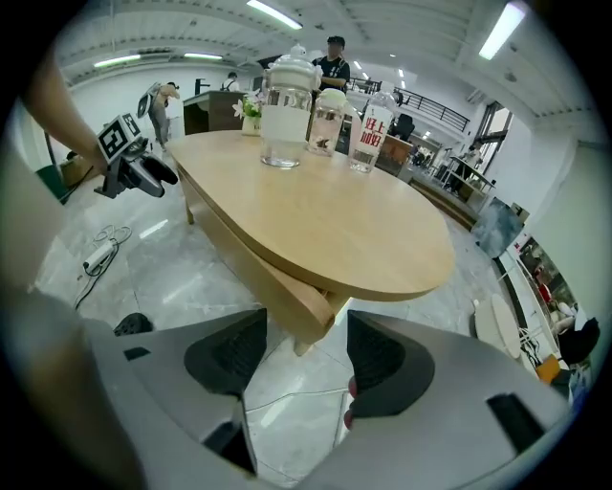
Of point (290, 118) and point (256, 201), which lies nearer to the camera?
Point (256, 201)

Camera-to-point (269, 112) range?
17.4 cm

Which one is less deep in the scene, point (407, 280) or point (266, 116)?
Point (407, 280)

